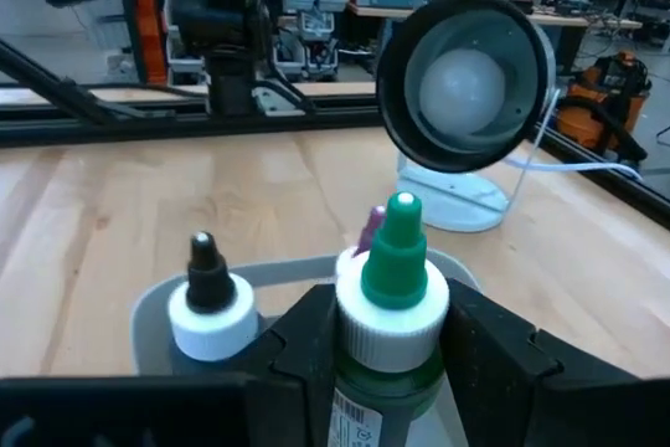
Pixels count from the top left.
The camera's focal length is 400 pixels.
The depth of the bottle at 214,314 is 12.5 centimeters.
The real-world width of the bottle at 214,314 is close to 2.6 centimeters.
